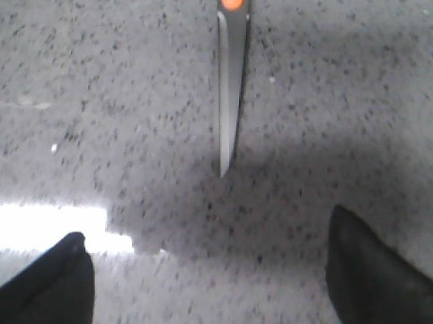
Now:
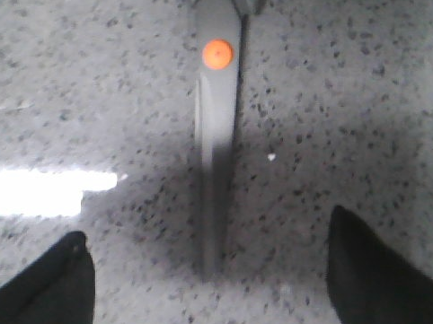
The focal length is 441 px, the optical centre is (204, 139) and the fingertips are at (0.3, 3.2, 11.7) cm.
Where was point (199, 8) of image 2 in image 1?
out of view
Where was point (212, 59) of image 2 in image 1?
[229, 1]
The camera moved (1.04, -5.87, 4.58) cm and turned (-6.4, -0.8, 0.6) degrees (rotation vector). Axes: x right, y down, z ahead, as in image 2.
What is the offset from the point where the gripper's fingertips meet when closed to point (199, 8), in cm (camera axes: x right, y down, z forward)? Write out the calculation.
Match in image 1: out of view, so can't triangulate
Depth ~ 15.0 cm
Right of the camera = (x - centre x) * depth / focal length = (199 - 204) * 15.0 / 441 = -0.2 cm
Down from the camera = (y - centre y) * depth / focal length = (8 - 139) * 15.0 / 441 = -4.5 cm
Offset = (right, down, depth) - fingertips = (-0.2, -4.5, 15.0) - (0.3, 3.2, 11.7) = (-0.5, -7.7, 3.3) cm
Between the fingers? no
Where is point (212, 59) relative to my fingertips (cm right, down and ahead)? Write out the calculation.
Match in image 1: (229, 1)
Lens distortion: small
Without the rotation = (229, 1) rotated by (6.4, 0.8, -0.6) degrees = (235, -56)
Parallax in y = -56 - 59 = -115 px
Pixels from centre = -56 - 139 = -195 px
Depth = (focal length * move down - pixels from centre * move ahead) / parallax = (441 * (-5.87) - (-195) * 4.58) / (-115) = (-2588.67 - (-893.1)) / (-115) = -1695.57 / (-115) = 14.7 cm
Right of the camera = (x - centre x) * depth / focal length = (212 - 204) * 14.7 / 441 = 0.3 cm
Down from the camera = (y - centre y) * depth / focal length = (59 - 139) * 14.7 / 441 = -2.7 cm
Offset = (right, down, depth) - fingertips = (0.3, -2.7, 14.7) - (0.3, 3.2, 11.7) = (0.0, -5.9, 3.0) cm
Between the fingers? no
